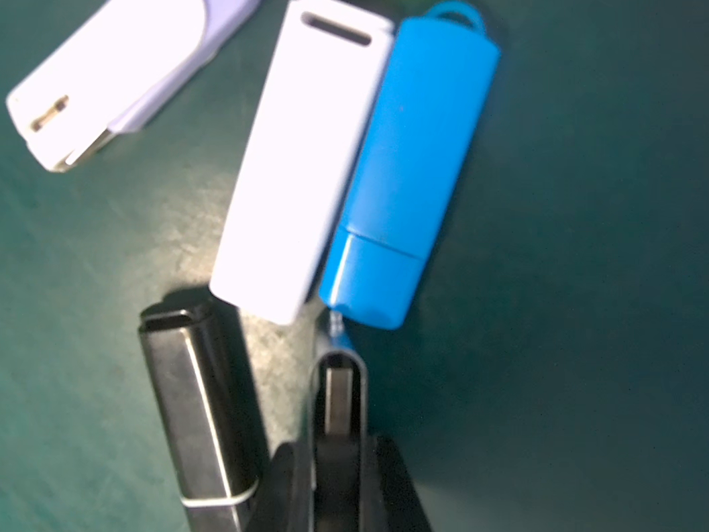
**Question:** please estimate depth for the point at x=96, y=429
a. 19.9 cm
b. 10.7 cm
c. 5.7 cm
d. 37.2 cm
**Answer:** b

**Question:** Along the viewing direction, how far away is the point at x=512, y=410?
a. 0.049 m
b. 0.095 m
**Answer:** b

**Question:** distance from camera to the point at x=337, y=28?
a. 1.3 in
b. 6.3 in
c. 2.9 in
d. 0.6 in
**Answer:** c

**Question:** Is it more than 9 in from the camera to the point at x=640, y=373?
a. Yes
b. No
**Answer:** b

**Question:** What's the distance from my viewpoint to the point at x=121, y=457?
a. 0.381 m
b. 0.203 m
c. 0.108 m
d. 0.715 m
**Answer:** c

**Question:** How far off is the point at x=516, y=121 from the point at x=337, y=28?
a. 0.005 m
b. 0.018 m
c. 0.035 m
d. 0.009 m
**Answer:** c

